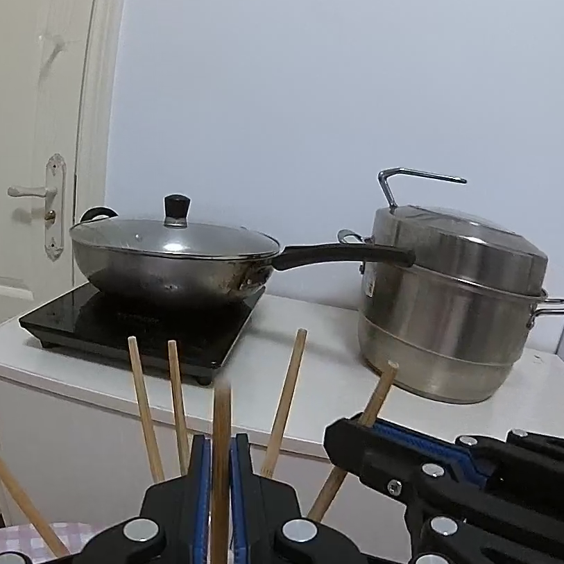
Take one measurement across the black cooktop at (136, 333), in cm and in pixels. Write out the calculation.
Physical size ~ 27.7 cm
Opposite edges: (27, 329), (237, 338)
Apparent size = sqrt((237 - 27)**2 + (338 - 329)**2) = 210 px
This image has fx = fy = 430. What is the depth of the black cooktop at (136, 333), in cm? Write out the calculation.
Distance from the camera = focal length * physical size / apparent size = 430 * 27.7 / 210 = 56.7 cm
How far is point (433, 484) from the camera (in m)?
0.102
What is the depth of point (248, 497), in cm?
9.1
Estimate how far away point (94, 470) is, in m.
0.519
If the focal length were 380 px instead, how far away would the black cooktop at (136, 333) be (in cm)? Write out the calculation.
Distance from the camera = focal length * physical size / apparent size = 380 * 27.7 / 210 = 50.1 cm
